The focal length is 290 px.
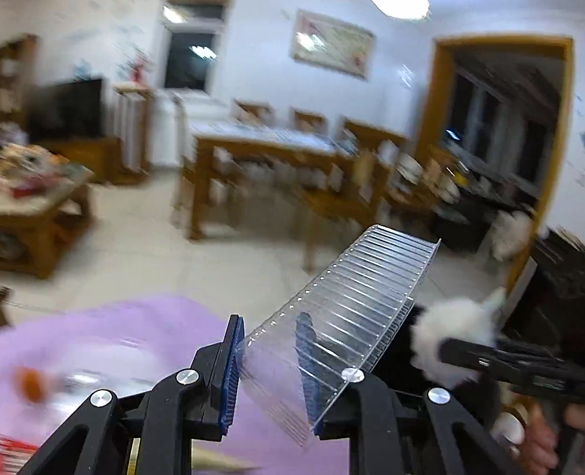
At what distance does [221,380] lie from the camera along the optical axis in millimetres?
74

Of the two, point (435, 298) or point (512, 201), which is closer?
point (435, 298)

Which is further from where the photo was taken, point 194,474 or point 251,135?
point 251,135

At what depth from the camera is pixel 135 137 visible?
103.62 inches

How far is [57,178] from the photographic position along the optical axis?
1.296 metres

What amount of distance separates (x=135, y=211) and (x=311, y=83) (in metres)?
2.375

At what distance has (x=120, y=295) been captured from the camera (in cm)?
125.0

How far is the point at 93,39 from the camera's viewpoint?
2128mm

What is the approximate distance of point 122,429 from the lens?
0.179ft

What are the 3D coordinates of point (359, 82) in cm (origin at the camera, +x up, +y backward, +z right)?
(189.1, -306.3, 84.1)

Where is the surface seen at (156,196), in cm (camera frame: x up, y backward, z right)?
(40.6, -249.4, -128.6)

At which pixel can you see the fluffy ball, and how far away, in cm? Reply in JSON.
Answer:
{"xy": [447, 332], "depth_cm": 19.6}

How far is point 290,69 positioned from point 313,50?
1.215 ft

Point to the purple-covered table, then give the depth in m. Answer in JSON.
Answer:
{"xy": [160, 319], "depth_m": 0.300}

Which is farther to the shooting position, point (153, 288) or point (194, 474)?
point (153, 288)

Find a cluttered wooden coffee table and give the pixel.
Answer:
(7, 202)

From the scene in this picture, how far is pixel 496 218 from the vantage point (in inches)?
110.27

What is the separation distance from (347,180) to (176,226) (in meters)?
1.284

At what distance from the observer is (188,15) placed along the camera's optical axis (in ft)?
7.891

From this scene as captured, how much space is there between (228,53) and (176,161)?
55.99 inches

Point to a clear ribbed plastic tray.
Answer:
[350,314]
